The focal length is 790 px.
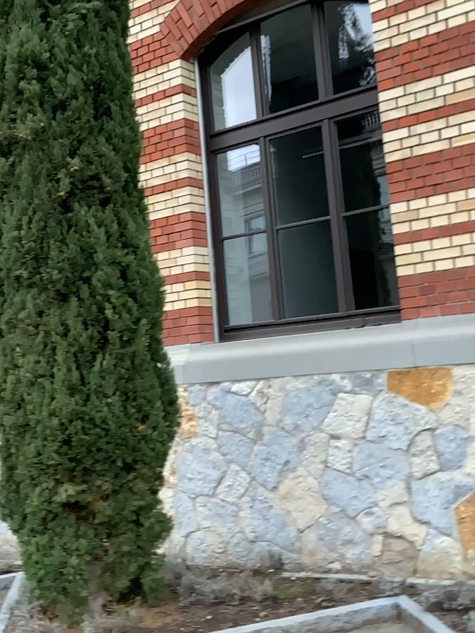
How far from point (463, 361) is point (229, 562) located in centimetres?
192

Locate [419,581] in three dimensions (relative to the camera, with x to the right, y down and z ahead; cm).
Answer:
(103, 150, 459)

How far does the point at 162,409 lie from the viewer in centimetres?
488

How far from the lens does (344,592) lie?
4736 mm

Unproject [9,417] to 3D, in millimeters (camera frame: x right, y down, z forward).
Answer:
(-1311, 575, 4645)

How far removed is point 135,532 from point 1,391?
3.75ft

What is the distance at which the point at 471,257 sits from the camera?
4.93m

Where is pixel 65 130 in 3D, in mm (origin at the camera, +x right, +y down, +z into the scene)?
(-1005, -1084, 4568)

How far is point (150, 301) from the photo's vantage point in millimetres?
4737

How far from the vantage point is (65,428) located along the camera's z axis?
4563mm

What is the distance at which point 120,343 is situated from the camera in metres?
4.63

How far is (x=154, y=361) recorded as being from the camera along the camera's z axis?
4816 mm

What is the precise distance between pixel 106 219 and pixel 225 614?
238 centimetres

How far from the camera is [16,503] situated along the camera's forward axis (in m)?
4.63

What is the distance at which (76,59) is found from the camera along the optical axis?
463 cm
